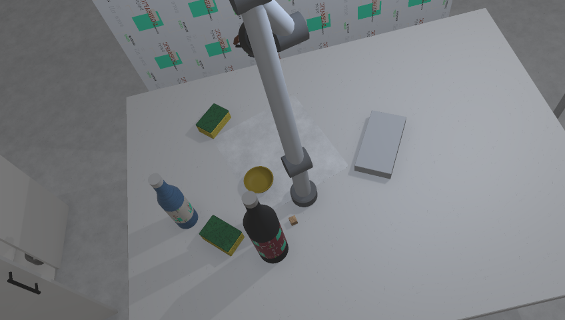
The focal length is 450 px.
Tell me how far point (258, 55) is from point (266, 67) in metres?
0.027

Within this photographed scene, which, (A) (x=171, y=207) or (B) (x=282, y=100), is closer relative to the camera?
(B) (x=282, y=100)

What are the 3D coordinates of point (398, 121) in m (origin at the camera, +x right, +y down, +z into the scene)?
(0.318, -0.105, 1.233)

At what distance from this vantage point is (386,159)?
3.869 ft

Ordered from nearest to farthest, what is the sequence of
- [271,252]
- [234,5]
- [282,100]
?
[234,5] → [282,100] → [271,252]

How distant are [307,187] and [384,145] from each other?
251mm

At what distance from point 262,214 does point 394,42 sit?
0.796 metres

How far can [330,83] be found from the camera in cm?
137.1

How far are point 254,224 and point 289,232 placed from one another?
9.22 inches

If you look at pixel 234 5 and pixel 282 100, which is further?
pixel 282 100

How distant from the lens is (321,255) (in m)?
1.105

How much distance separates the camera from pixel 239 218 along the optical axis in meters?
1.187

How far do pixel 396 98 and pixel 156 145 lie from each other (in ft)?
2.379

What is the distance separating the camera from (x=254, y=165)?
126.3 centimetres

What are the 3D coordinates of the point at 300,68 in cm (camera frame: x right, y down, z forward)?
(5.6, -29.0, 141.9)

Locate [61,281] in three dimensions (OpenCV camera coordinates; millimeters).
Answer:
(-980, 539, 1988)

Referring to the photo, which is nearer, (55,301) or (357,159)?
(357,159)

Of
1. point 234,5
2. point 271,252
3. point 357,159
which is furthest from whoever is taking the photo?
point 357,159

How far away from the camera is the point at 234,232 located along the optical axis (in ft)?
3.698

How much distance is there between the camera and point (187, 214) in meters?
1.141

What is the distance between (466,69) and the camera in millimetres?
1324

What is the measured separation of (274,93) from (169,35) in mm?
887

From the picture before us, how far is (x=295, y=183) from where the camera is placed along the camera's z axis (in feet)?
3.587
